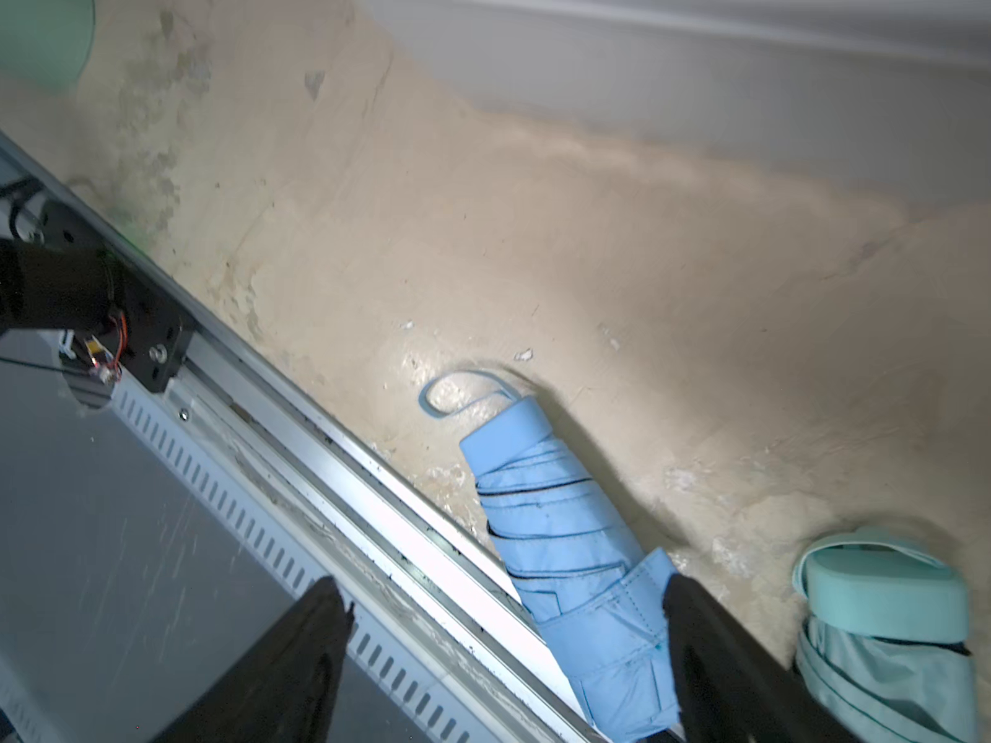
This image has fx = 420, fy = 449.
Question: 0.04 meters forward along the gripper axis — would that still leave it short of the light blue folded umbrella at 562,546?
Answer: yes

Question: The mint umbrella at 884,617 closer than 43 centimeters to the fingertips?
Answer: yes

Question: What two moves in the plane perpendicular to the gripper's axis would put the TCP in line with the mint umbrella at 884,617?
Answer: right 0.156 meters and down 0.075 meters

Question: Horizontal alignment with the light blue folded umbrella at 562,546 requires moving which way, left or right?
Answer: right

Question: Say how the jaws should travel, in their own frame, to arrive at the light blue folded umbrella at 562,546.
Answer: right 0.027 meters, down 0.078 meters and forward 0.087 meters

